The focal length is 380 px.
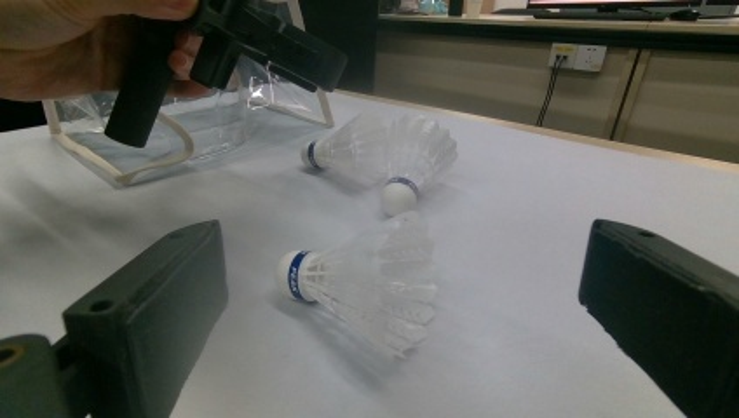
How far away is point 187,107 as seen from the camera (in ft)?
1.756

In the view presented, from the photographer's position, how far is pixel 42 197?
307mm

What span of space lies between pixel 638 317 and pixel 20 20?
0.262 metres

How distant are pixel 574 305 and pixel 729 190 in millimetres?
237

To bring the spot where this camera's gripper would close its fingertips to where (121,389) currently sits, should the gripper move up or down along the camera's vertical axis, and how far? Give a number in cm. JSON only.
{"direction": "down", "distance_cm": 2.0}

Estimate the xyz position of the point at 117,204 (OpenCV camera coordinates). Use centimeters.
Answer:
(-19.8, -0.3, 29.6)

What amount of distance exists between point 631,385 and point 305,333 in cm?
14.3

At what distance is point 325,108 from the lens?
0.458 meters

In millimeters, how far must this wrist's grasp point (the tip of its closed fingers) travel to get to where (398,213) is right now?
157

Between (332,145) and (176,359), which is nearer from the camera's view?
(176,359)

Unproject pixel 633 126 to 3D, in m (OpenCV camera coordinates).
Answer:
(0.913, -0.284, 1.299)

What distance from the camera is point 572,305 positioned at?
7.82 inches

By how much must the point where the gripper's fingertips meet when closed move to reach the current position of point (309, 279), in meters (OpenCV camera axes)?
(-0.037, 0.028, 0.069)

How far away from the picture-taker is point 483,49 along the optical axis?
1.474m

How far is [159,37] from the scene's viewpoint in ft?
0.722

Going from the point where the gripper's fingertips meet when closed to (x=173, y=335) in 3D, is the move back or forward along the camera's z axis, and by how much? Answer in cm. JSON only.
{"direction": "back", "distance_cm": 4.5}

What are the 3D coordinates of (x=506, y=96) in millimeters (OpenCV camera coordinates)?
(543, -442, 1496)

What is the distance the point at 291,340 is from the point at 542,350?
11.6 cm

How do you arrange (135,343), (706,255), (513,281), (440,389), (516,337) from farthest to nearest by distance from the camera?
(706,255), (513,281), (516,337), (440,389), (135,343)

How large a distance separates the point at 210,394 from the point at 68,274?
5.34 inches

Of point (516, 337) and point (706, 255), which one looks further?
point (706, 255)

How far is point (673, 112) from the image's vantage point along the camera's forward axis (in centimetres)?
122.1

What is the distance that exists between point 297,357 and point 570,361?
122mm

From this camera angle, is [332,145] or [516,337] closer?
[516,337]

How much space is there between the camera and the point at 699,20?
116.8 centimetres

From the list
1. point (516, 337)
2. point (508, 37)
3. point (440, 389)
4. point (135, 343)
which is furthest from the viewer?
point (508, 37)

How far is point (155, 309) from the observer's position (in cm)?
6.2
